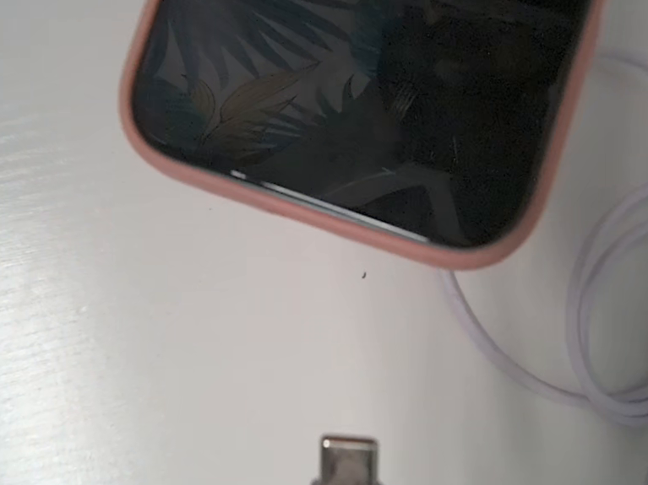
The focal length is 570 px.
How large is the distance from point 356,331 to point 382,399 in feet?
0.07

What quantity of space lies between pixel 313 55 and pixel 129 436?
137mm

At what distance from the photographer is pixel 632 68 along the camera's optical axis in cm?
20.6

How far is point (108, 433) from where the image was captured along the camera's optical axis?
181 millimetres

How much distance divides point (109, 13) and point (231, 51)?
0.387 feet

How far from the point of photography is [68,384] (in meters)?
0.18

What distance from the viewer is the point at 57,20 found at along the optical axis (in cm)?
19.1

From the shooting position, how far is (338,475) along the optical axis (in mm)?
75

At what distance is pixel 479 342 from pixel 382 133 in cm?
12.1

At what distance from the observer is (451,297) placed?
19.2 centimetres

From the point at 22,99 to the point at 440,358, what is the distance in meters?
0.16

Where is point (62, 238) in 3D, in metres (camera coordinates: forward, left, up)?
(0.186, 0.083, 0.001)

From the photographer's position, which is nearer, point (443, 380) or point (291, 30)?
point (291, 30)

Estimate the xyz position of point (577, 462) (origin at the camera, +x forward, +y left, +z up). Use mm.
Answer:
(194, -89, -73)

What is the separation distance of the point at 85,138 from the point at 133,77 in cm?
10.4

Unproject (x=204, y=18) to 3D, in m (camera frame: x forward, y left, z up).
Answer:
(0.098, 0.020, 0.034)

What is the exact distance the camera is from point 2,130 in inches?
7.35

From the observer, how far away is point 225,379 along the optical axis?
0.18 m

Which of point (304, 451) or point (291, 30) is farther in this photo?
point (304, 451)

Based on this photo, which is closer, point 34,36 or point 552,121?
point 552,121

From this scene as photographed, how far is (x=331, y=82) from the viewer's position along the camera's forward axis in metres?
0.09
